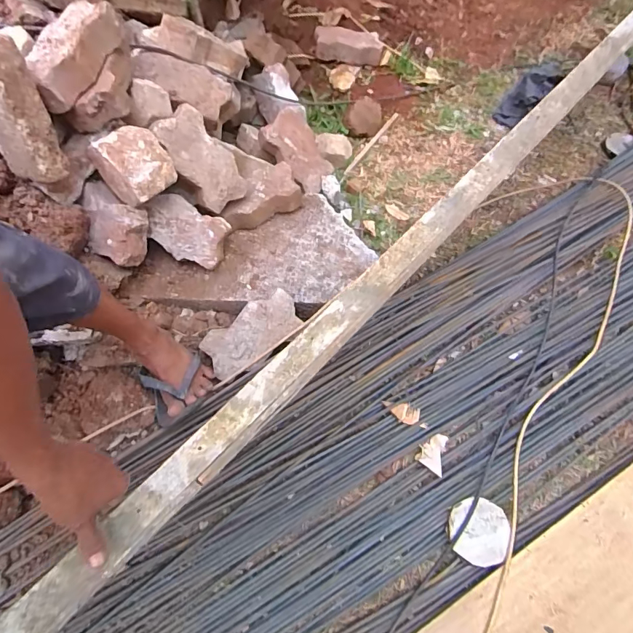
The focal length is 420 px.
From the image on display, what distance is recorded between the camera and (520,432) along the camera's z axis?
2.695ft

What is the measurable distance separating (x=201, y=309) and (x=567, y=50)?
1.374 m

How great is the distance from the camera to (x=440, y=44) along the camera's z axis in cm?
136.4

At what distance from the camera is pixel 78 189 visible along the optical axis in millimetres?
805

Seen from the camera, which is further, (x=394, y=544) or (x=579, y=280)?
(x=579, y=280)

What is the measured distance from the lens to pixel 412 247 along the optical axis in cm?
61.3

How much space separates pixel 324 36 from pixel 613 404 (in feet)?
4.176

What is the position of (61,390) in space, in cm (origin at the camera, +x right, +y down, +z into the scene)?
(-51.1, 14.8, 85.0)

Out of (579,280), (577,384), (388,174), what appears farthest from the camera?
(388,174)

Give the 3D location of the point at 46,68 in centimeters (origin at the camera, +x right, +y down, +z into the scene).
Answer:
(-42.9, -39.4, 67.3)

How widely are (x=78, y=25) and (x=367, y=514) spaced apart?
97.4 cm

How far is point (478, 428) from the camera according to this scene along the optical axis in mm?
835

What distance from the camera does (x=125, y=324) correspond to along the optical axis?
722mm

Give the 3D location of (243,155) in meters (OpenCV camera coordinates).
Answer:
(-0.175, -0.387, 1.017)

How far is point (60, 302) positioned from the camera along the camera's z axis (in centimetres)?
57.2

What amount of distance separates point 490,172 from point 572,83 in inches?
11.47

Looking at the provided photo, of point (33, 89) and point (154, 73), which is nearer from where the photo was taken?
point (33, 89)

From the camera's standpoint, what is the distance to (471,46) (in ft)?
4.554

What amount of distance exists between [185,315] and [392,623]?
688 millimetres

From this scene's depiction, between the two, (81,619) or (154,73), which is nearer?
(81,619)

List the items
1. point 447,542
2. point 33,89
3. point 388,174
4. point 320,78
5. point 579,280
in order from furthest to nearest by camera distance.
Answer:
point 320,78
point 388,174
point 579,280
point 447,542
point 33,89

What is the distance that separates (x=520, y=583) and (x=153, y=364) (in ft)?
2.399

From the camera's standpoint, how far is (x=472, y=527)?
0.732 meters
